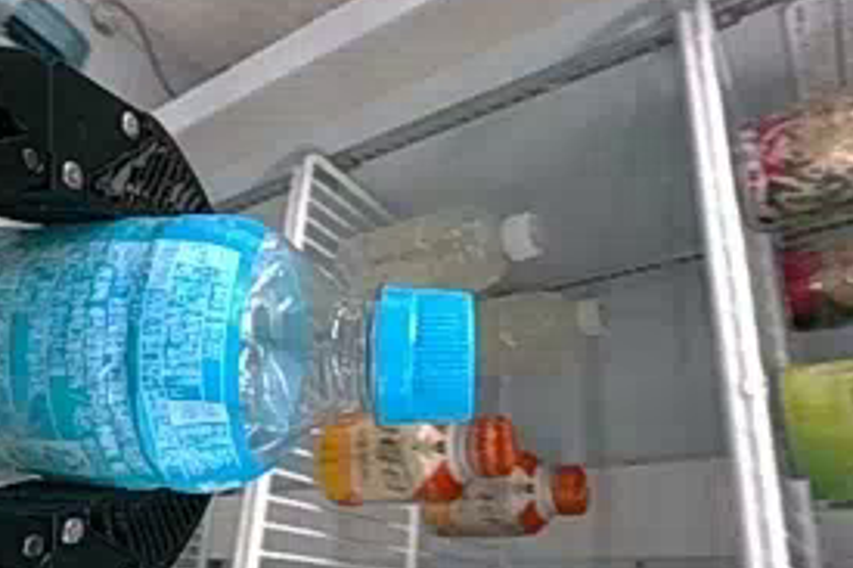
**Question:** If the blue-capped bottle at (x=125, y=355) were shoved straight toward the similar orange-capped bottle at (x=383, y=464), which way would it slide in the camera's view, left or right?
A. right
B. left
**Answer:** A.

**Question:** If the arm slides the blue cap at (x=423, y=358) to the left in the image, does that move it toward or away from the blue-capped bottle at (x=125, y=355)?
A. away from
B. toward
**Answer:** B.

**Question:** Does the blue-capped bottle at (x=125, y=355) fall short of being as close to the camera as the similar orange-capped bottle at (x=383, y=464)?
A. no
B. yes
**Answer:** A.

